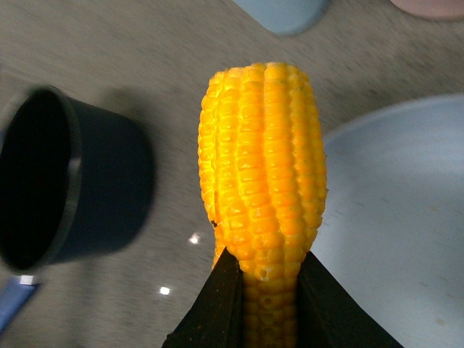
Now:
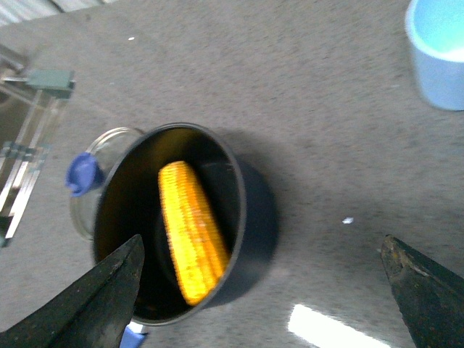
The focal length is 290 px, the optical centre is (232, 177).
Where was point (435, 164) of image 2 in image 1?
hidden
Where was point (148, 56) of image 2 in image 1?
[54, 20]
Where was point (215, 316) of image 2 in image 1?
[114, 264]
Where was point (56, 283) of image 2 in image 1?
out of view
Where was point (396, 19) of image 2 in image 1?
out of view
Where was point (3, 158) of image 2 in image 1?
out of view
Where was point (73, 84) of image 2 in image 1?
out of view
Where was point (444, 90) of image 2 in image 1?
[264, 13]
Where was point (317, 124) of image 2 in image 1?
[183, 68]
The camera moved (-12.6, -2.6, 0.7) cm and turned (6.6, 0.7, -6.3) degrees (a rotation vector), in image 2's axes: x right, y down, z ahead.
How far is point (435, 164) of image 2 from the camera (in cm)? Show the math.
Same point in image 1: hidden, so can't triangulate
Depth by eye ~ 22.9 cm
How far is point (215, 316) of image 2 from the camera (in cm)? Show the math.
Same point in image 1: (114, 264)
Lens distortion: small
Corrected for the turn = (114, 264) rotated by (-6.6, -0.7, 6.3) degrees = (94, 288)
Parallax in x = 94 - 215 = -121 px
Pixels from centre = 94 - 232 = -138 px
Depth = (focal length * move right - pixels from centre * move ahead) / parallax = (290 * (-12.6) - (-138) * 0.7) / (-121) = (-3654 - (-96.6)) / (-121) = -3557.4 / (-121) = 29.4 cm
